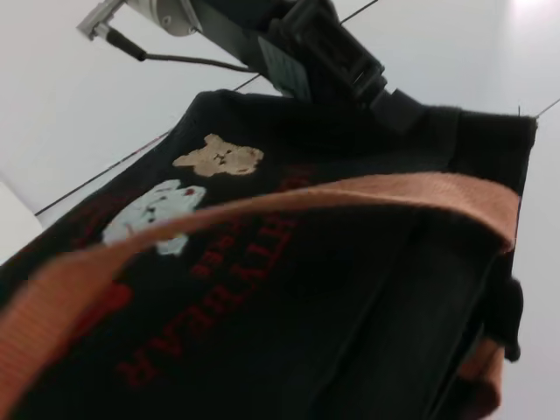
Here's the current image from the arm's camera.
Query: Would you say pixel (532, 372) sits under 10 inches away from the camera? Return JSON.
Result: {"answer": false}
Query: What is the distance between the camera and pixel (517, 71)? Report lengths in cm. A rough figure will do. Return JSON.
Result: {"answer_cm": 60}
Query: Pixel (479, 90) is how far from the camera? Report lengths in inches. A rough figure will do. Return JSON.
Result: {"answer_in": 23}
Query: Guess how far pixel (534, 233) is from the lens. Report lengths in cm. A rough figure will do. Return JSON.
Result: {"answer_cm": 50}
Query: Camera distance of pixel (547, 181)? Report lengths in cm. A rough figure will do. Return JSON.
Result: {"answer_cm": 53}
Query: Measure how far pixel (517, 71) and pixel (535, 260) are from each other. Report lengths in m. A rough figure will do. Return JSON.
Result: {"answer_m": 0.23}
